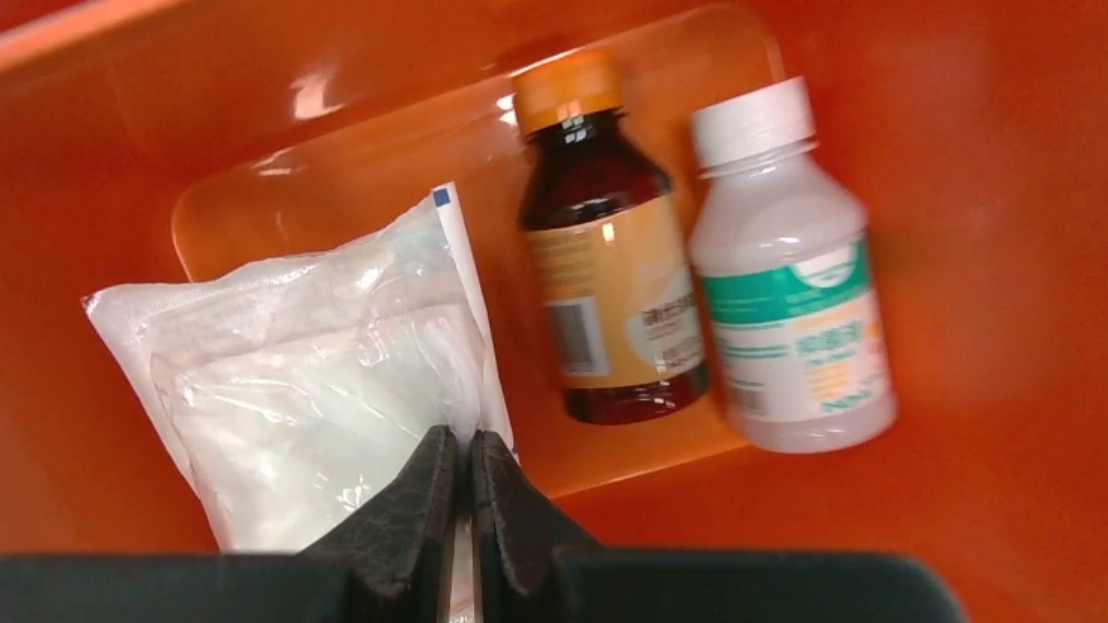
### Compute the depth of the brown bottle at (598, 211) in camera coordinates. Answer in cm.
Somewhere near 16.7 centimeters.

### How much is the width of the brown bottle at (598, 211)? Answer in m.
About 0.039 meters, judging by the image.

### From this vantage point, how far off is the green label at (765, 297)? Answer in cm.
Depth: 17.3 centimeters.

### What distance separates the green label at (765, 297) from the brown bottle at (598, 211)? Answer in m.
About 0.050 meters apart.

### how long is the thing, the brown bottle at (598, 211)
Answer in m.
About 0.099 meters, I think.

